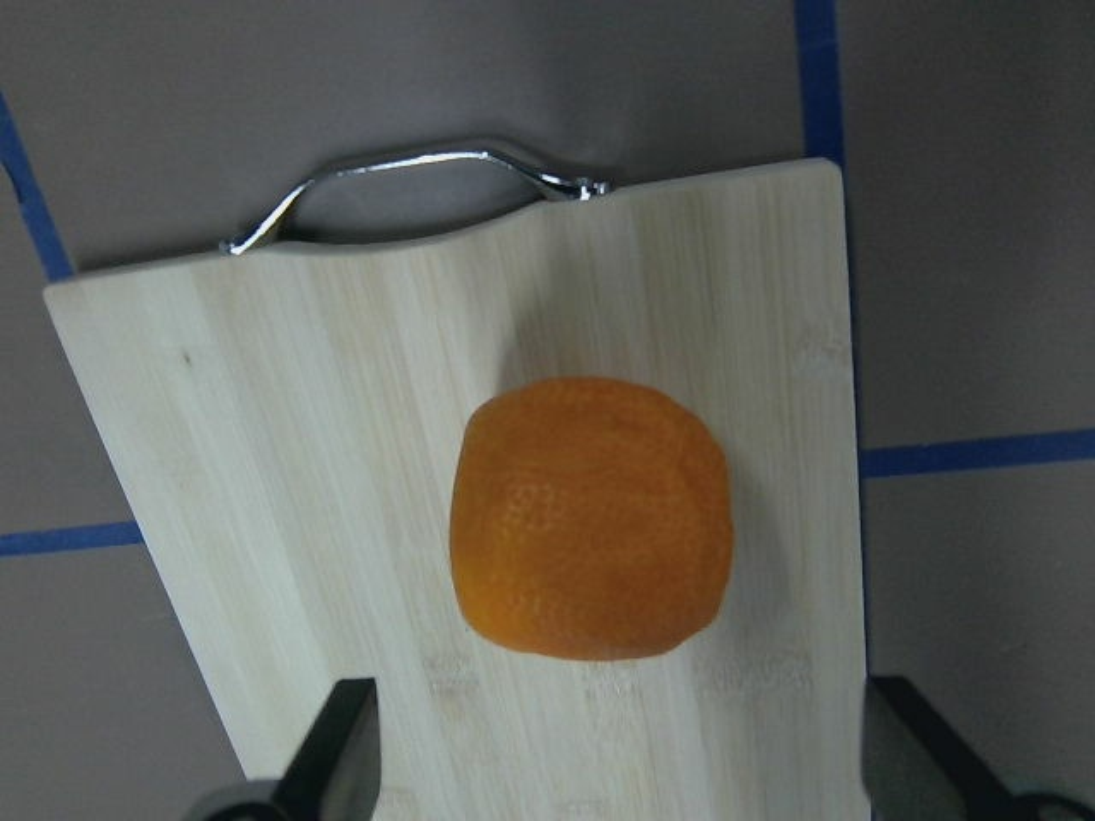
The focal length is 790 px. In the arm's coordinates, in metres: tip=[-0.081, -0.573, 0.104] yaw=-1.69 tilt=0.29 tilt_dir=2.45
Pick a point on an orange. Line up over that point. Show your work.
Orange: at (591, 534)
Spot straight below the gripper: (621, 641)
Gap right in the image: about -0.007 m
Gap up in the image: about 0.025 m
Image right, in the arm's axes = (cos(yaw), sin(yaw)) = (cos(-1.69), sin(-1.69)) = (-0.119, -0.993)
Image up, in the arm's axes = (-sin(yaw), cos(yaw)) = (0.993, -0.119)
Move = gap right * image right + gap up * image up = -0.007 * (-0.119, -0.993) + 0.025 * (0.993, -0.119) = (0.026, 0.004) m
Target = tip + move = (-0.081, -0.573) + (0.026, 0.004) = (-0.055, -0.569) m
Distance to move = sqrt(0.026^2 + 0.004^2) = 0.026 m
Lined up before the move (within 0.02 m)? 0.026 >= 0.02, so no
